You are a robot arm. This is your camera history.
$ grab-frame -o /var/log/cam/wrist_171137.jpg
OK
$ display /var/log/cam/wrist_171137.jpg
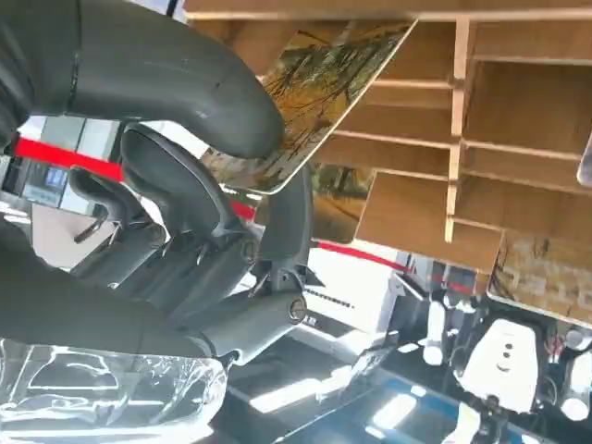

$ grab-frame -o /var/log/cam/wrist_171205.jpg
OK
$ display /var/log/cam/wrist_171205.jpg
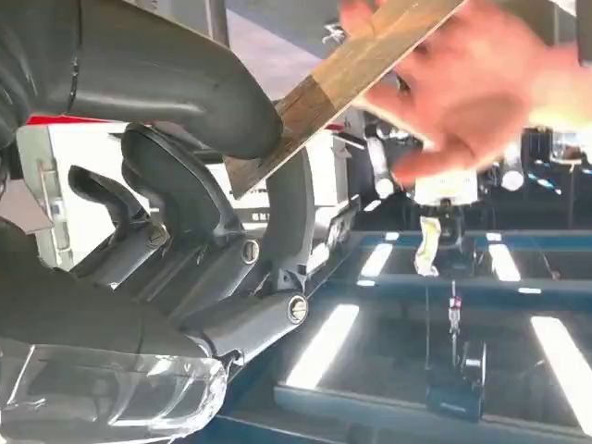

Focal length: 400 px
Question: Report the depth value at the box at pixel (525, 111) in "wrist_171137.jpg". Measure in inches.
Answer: 5.8

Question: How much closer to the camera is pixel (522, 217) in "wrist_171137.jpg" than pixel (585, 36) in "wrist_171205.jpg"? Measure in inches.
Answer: 1.8

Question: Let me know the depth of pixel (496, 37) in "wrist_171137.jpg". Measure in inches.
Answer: 5.0

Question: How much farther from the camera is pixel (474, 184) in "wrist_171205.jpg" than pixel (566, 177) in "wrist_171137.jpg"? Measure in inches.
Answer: 71.0

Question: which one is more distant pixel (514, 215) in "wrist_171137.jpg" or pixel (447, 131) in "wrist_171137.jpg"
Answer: pixel (514, 215) in "wrist_171137.jpg"

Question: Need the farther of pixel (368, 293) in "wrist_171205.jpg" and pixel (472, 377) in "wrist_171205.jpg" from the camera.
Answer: pixel (368, 293) in "wrist_171205.jpg"

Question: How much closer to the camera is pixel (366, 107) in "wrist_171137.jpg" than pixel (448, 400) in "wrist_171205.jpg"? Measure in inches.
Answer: 74.0

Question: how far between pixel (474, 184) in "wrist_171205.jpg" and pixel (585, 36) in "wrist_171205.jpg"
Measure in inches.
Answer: 73.6

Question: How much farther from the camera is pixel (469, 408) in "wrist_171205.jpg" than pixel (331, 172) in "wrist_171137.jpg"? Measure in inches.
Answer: 71.6

